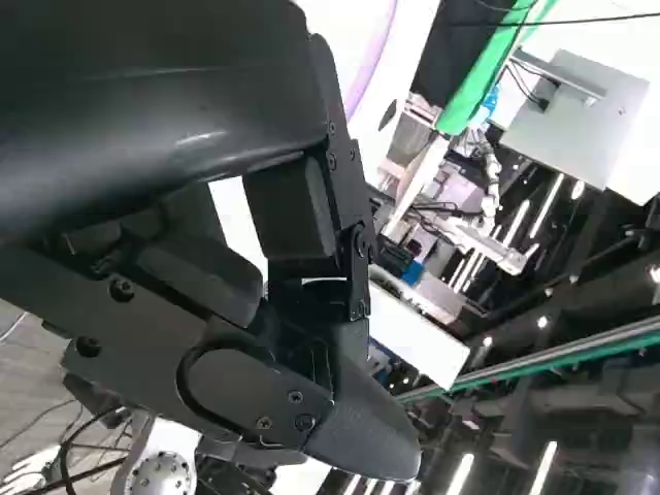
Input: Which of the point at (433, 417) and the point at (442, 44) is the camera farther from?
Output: The point at (433, 417).
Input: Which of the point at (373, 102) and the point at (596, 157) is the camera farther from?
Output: The point at (596, 157).
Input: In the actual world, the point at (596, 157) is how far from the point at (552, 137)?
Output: 0.14 metres.
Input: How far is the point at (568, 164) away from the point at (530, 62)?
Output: 0.35 metres.
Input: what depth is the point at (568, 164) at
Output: 1.20 metres.
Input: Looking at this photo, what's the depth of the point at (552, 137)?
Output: 1.23 metres.
